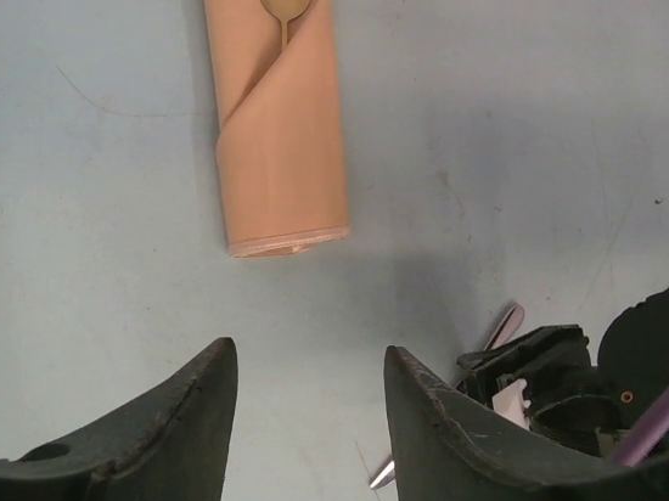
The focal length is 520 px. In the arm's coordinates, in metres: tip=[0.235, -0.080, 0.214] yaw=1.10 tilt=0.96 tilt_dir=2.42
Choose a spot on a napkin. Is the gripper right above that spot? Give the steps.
Napkin: pixel (277, 96)
Spot straight below the gripper: (203, 331)
Offset right in the image ≈ 0.044 m
Offset up in the image ≈ 0.152 m
Image right, in the arm's axes = (cos(yaw), sin(yaw)) = (cos(1.10), sin(1.10)) = (0.454, 0.891)
Image up, in the arm's axes = (-sin(yaw), cos(yaw)) = (-0.891, 0.454)
Move = offset right · image right + offset up · image up = 0.044 · (0.454, 0.891) + 0.152 · (-0.891, 0.454) = (-0.115, 0.108) m
Goal = tip + move = (0.235, -0.080) + (-0.115, 0.108) = (0.120, 0.028) m
Distance to move = √((-0.115)² + 0.108²) = 0.158 m
Lined up (within 0.02 m)? 0.158 ≥ 0.02, so no
